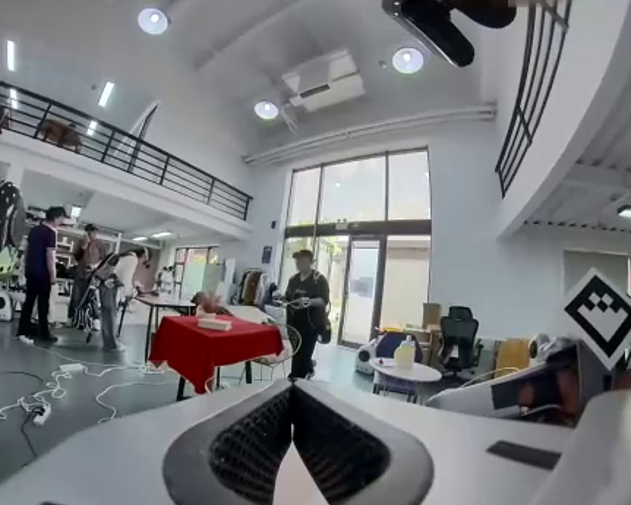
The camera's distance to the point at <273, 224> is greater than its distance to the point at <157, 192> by 1.92 m.
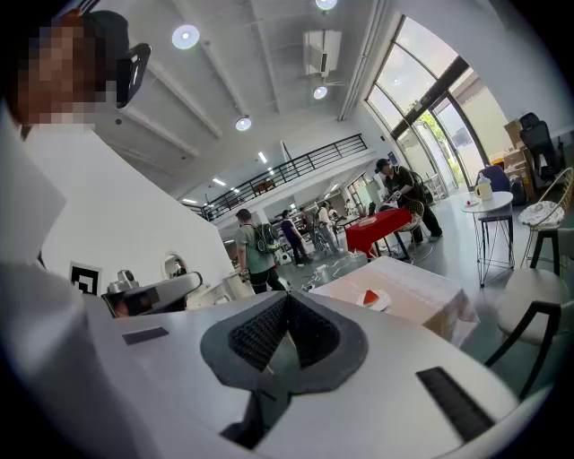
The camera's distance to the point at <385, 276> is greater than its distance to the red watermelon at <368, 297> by 0.12 m.
